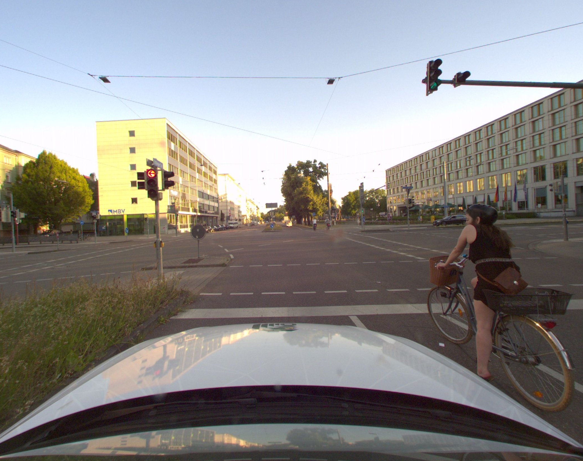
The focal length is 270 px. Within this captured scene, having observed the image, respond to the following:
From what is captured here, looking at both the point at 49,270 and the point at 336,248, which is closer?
the point at 49,270

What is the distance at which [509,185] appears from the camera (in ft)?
189

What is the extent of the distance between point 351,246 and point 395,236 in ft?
21.2

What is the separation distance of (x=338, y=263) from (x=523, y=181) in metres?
70.7

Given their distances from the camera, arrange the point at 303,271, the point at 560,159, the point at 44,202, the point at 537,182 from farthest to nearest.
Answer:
1. the point at 537,182
2. the point at 560,159
3. the point at 44,202
4. the point at 303,271

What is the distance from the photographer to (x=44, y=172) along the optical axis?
41985mm

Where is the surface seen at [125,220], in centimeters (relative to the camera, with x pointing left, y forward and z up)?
(3020, 4671, 169)

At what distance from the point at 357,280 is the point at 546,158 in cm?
6950

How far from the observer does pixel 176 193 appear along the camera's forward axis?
186ft

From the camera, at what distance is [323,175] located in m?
67.5

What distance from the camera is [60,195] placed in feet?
145

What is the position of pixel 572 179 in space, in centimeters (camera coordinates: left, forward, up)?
(-4945, 5182, 898)

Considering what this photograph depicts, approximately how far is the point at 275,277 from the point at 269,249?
7.62m

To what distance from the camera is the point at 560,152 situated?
176ft

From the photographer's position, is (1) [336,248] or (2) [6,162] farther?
(2) [6,162]

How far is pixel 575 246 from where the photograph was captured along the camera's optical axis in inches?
534

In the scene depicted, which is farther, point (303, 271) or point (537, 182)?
point (537, 182)

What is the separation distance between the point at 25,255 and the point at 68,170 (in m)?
39.0

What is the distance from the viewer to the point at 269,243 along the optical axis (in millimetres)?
18542

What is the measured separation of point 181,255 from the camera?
13.6 meters

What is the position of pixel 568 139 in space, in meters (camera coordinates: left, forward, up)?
(-49.10, 52.00, 16.06)

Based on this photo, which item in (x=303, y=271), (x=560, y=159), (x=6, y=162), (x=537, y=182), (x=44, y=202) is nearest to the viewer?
(x=303, y=271)

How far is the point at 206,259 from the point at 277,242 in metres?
8.80
